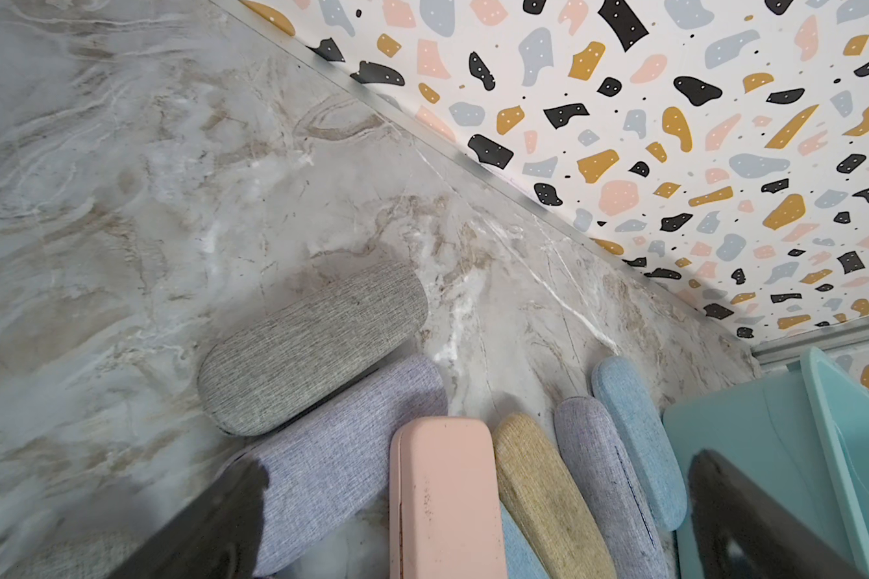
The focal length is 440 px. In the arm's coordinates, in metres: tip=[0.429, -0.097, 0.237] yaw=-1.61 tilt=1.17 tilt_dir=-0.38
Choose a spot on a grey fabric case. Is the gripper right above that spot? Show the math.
Grey fabric case: at (267, 372)
Spot straight below the gripper: (228, 514)
Error right in the picture ≈ -0.006 m (measured in the arm's xy plane; from this camera angle, the point appears right of the landing spot)
Error up in the picture ≈ 0.065 m
Picture right, in the arm's axes = (cos(yaw), sin(yaw)) = (cos(-1.61), sin(-1.61)) = (-0.039, -0.999)
Picture up, in the arm's axes = (-sin(yaw), cos(yaw)) = (0.999, -0.039)
Move = error right × picture right + error up × picture up = -0.006 × (-0.039, -0.999) + 0.065 × (0.999, -0.039) = (0.065, 0.003) m
Target = tip + move = (0.429, -0.097) + (0.065, 0.003) = (0.494, -0.094) m
Length of the move = √(0.065² + 0.003²) = 0.065 m
Lined up (within 0.02 m)? 0.065 ≥ 0.02, so no
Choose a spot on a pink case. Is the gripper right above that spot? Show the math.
Pink case: at (449, 561)
Spot straight below the gripper: (228, 514)
Error right in the picture ≈ 0.108 m
Error up in the picture ≈ -0.021 m
Picture right, in the arm's axes = (cos(yaw), sin(yaw)) = (cos(-1.61), sin(-1.61)) = (-0.039, -0.999)
Picture up, in the arm's axes = (-sin(yaw), cos(yaw)) = (0.999, -0.039)
Move = error right × picture right + error up × picture up = 0.108 × (-0.039, -0.999) + (-0.021) × (0.999, -0.039) = (-0.025, -0.107) m
Target = tip + move = (0.429, -0.097) + (-0.025, -0.107) = (0.404, -0.204) m
Length of the move = √((-0.025)² + (-0.107)²) = 0.110 m
Lined up (within 0.02 m)? 0.110 ≥ 0.02, so no
